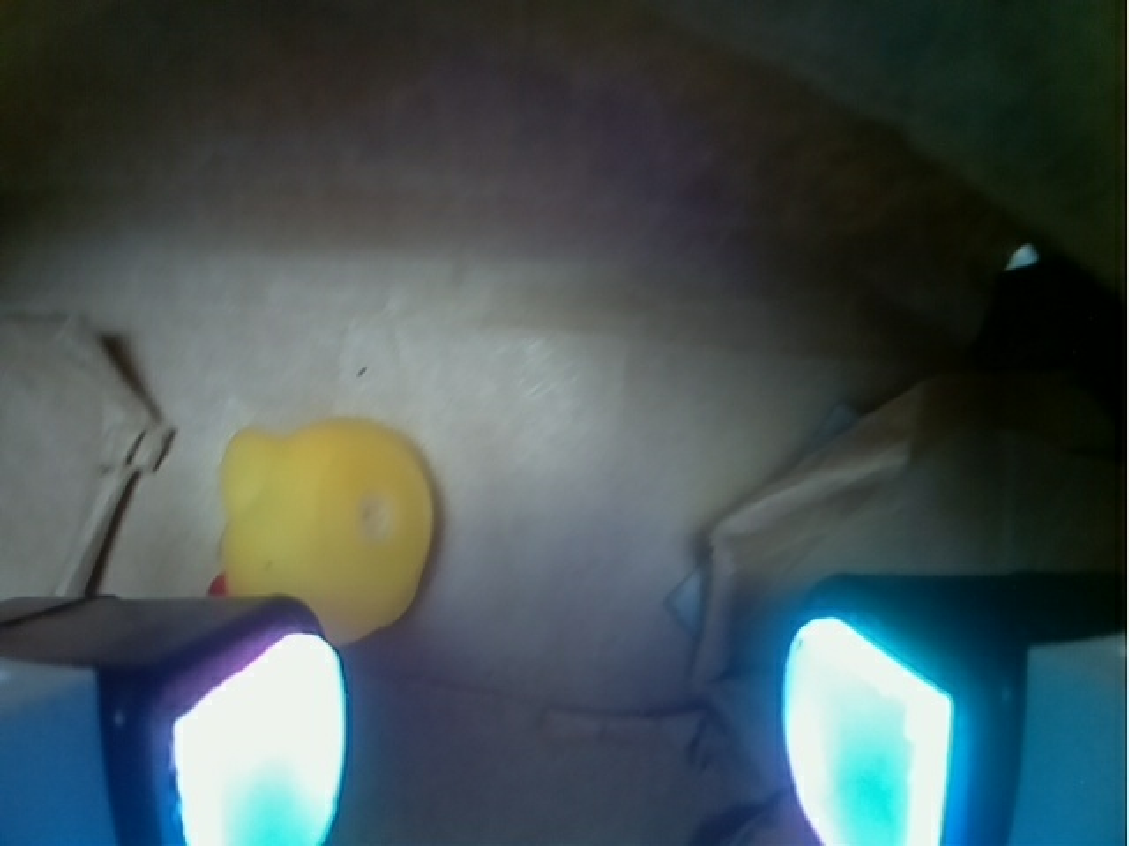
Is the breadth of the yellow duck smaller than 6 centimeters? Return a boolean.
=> true
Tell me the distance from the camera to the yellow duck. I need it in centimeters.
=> 7.7 centimeters
